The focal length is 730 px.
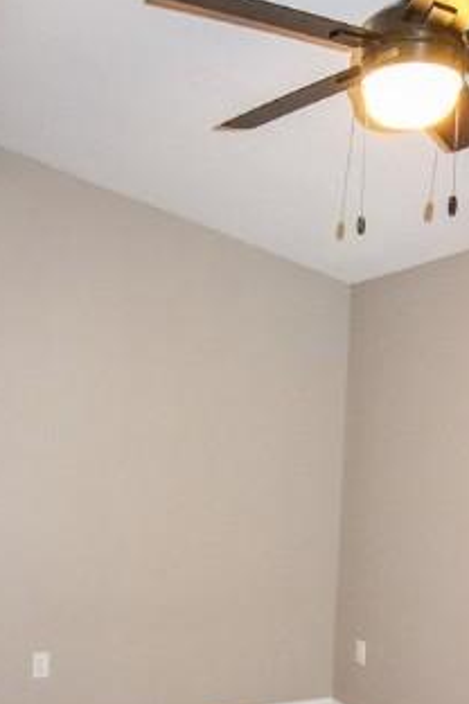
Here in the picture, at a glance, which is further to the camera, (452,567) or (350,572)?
(350,572)

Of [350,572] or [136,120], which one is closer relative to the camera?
[136,120]

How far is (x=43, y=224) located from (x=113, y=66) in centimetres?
109

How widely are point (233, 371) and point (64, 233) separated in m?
1.03

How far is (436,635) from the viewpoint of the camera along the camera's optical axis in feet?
10.5

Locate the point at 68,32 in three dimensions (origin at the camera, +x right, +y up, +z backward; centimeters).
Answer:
(-50, 91, -249)

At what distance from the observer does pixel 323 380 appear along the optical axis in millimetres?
4045

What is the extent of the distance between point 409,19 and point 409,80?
9 centimetres

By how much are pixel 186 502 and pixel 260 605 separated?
715mm

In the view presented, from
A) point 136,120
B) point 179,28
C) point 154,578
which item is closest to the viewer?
point 179,28

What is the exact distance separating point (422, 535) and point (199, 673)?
135 cm

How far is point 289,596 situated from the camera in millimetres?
3824

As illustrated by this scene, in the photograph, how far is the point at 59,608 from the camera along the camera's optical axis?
3318 millimetres

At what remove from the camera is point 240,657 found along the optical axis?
3663 millimetres

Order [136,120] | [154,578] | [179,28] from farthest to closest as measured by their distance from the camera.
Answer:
[154,578] → [136,120] → [179,28]

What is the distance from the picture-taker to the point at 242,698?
3.65 metres

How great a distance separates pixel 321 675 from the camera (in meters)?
3.85

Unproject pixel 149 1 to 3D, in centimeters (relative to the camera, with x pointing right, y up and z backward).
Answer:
(-14, 56, -141)

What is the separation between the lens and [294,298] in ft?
13.2

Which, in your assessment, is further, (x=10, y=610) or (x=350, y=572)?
(x=350, y=572)

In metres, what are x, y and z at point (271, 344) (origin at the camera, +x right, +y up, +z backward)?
(0.20, 0.00, -3.94)

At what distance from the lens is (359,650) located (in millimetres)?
3680

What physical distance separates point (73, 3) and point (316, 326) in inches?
83.0
